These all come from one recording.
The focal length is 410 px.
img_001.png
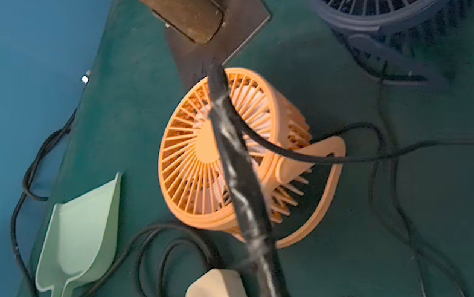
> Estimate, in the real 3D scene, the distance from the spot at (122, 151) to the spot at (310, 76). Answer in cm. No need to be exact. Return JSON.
{"answer_cm": 30}
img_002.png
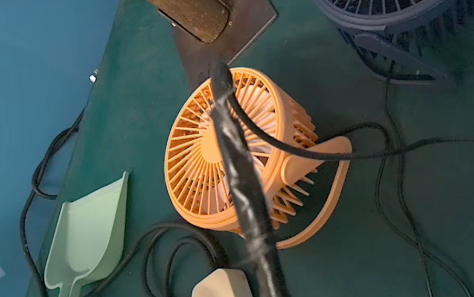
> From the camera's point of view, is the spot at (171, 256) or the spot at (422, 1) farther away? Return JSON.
{"answer": "spot at (171, 256)"}
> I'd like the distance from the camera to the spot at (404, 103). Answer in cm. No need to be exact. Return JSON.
{"answer_cm": 35}
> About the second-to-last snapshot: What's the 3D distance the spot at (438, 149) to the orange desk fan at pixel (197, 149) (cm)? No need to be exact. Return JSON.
{"answer_cm": 20}
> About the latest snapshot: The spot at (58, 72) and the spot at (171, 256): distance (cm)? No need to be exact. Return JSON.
{"answer_cm": 43}
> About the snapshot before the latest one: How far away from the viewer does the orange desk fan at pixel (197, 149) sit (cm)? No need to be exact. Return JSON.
{"answer_cm": 36}
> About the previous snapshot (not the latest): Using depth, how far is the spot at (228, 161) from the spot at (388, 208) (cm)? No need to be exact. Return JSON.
{"answer_cm": 27}
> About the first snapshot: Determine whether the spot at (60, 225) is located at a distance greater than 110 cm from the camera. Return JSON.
{"answer": false}
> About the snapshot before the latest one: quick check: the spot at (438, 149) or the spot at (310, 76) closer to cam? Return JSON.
{"answer": "spot at (438, 149)"}
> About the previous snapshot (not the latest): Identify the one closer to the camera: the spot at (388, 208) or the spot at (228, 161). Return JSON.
{"answer": "spot at (228, 161)"}
